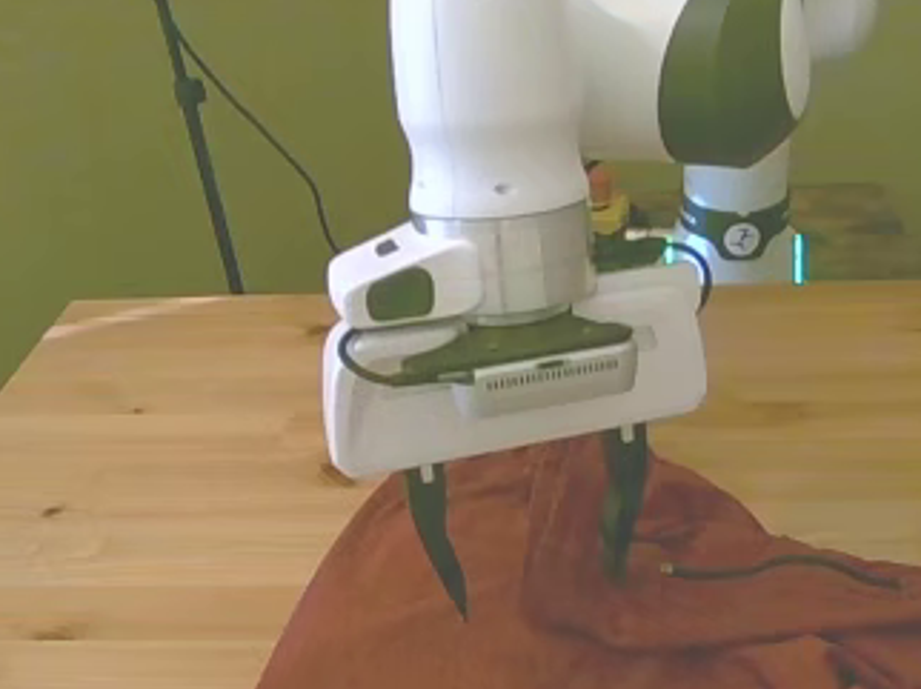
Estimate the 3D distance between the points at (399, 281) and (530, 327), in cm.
6.8
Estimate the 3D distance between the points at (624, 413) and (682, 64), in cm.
17.8
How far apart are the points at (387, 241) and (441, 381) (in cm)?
7.4
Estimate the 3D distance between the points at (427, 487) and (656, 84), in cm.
23.0
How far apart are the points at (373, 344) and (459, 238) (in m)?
0.064
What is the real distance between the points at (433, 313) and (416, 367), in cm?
3.8
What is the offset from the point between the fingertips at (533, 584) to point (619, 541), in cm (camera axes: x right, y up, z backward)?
4.7, 2.5, 0.6
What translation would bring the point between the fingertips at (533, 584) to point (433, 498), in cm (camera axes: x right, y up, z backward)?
-5.0, 5.3, 4.7
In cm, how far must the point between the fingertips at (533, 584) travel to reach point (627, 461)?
8.9
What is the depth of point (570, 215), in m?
0.519
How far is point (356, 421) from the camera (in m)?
0.539
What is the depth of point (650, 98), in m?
0.536
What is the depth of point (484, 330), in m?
0.537
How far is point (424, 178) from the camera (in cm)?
51.6
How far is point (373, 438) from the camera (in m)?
0.545
